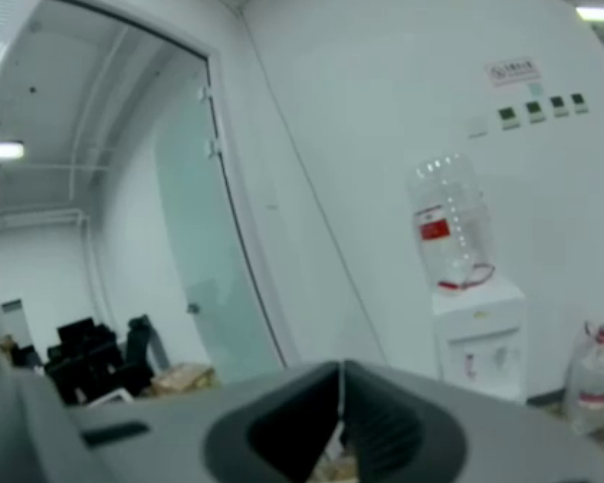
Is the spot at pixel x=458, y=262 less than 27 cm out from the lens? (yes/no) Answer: No.
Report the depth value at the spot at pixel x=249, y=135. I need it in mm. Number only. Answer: 1081
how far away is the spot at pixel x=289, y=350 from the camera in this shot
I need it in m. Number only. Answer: 0.861
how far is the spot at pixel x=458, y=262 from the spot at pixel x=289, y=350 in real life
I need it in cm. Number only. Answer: 73.5
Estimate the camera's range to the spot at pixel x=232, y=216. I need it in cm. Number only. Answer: 89.8
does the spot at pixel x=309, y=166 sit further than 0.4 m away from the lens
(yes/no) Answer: Yes.
